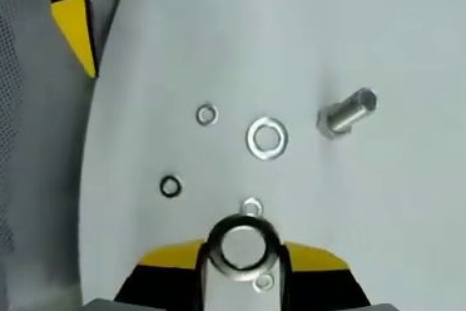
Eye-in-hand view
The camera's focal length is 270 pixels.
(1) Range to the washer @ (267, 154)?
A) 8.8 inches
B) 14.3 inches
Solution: A)
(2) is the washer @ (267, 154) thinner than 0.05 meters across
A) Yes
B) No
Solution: A)
